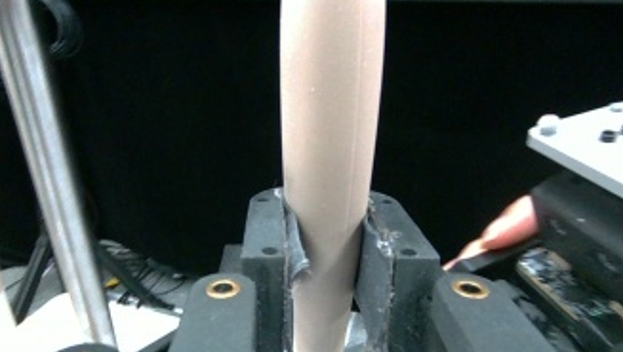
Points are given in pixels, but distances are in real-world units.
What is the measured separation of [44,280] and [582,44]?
1659 millimetres

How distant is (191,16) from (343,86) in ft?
3.170

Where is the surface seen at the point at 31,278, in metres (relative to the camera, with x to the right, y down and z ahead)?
(-0.901, 0.331, 1.253)

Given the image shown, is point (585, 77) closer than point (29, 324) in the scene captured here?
No

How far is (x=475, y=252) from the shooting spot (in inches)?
6.61

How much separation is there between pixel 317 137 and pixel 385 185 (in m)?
0.942

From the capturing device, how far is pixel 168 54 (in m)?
0.999

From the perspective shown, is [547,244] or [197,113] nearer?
[547,244]

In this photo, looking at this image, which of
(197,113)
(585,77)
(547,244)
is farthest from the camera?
(197,113)

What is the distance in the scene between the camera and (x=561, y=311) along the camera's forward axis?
144 mm

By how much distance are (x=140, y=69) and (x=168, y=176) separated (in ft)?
0.990

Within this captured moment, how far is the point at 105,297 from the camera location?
21.2cm

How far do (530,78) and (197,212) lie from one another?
35.02 inches

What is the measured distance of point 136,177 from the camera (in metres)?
1.212

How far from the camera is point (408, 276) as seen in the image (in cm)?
7.5

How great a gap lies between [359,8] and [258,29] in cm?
88.7

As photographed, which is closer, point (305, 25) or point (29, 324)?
point (305, 25)

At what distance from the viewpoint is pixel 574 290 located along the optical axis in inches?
5.70

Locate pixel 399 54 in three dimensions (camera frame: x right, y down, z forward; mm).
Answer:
(179, -251, 875)

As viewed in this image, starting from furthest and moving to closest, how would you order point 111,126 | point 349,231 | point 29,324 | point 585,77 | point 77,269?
point 111,126 > point 585,77 > point 29,324 > point 77,269 > point 349,231

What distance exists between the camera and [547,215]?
139 mm

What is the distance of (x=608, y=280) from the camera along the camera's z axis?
127 millimetres

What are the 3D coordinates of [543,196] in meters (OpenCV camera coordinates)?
(0.075, 0.007, 0.138)
